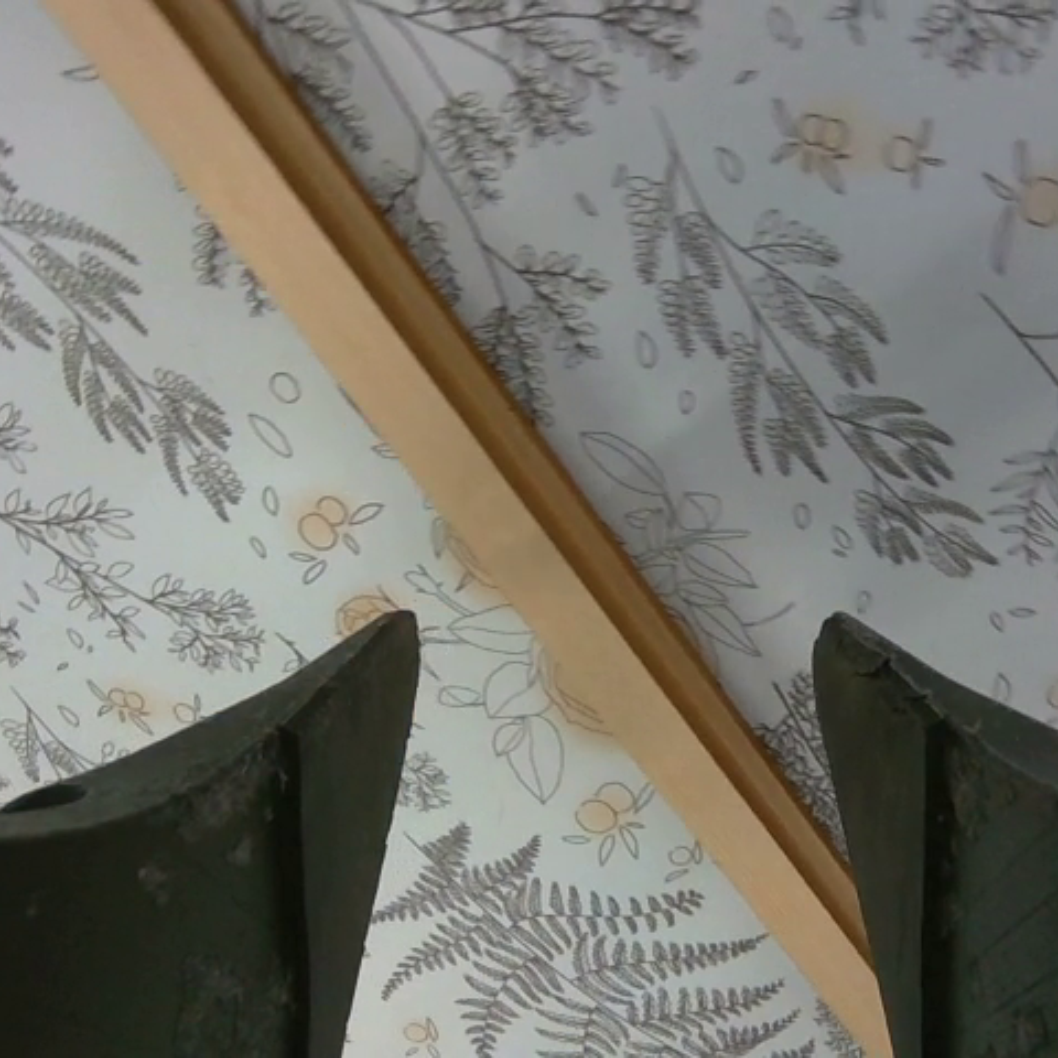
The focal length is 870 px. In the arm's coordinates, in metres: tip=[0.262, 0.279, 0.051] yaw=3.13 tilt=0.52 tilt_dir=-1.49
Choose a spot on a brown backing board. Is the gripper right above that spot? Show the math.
Brown backing board: pixel (179, 60)
Spot straight below the gripper: (621, 556)
Gap right in the image ≈ -0.073 m
Gap up in the image ≈ 0.092 m
Image right, in the arm's axes = (cos(yaw), sin(yaw)) = (cos(3.13), sin(3.13)) = (-1.000, 0.012)
Image up, in the arm's axes = (-sin(yaw), cos(yaw)) = (-0.012, -1.000)
Move = gap right · image right + gap up · image up = -0.073 · (-1.000, 0.012) + 0.092 · (-0.012, -1.000) = (0.072, -0.093) m
New position = tip + move = (0.262, 0.279) + (0.072, -0.093) = (0.334, 0.186) m
Length of the move = √(0.072² + (-0.093)²) = 0.118 m
Lined up (within 0.02 m)? 0.118 ≥ 0.02, so no
